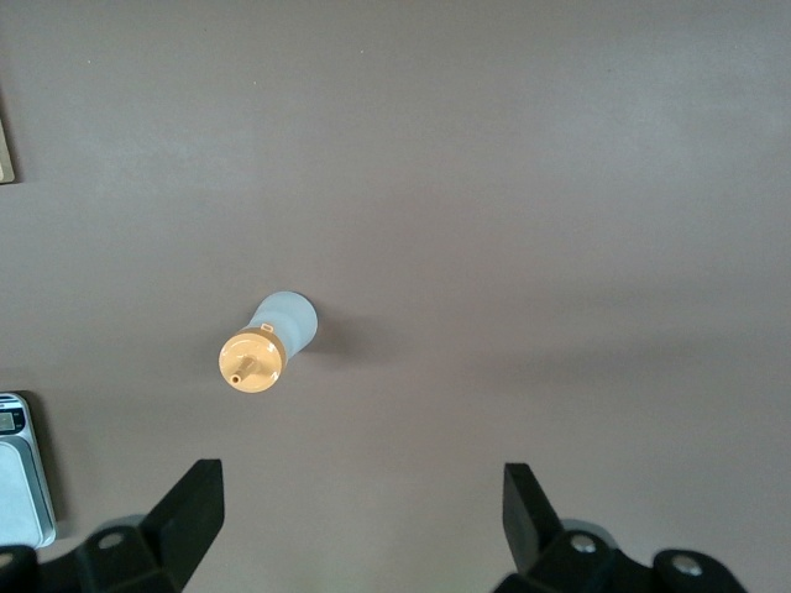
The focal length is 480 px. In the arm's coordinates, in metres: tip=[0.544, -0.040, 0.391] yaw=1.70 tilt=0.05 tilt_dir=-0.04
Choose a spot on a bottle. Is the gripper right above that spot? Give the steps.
Bottle: at (271, 344)
Where the gripper would land: (388, 293)
Offset right in the image ≈ -0.096 m
Offset up in the image ≈ -0.016 m
Image right, in the arm's axes = (cos(yaw), sin(yaw)) = (cos(1.70), sin(1.70)) = (-0.129, 0.992)
Image up, in the arm's axes = (-sin(yaw), cos(yaw)) = (-0.992, -0.129)
Move = offset right · image right + offset up · image up = -0.096 · (-0.129, 0.992) + (-0.016) · (-0.992, -0.129) = (0.028, -0.093) m
Target = tip + move = (0.544, -0.040) + (0.028, -0.093) = (0.572, -0.133) m
Length of the move = √(0.028² + (-0.093)²) = 0.097 m
Lined up (within 0.02 m)? 0.097 ≥ 0.02, so no
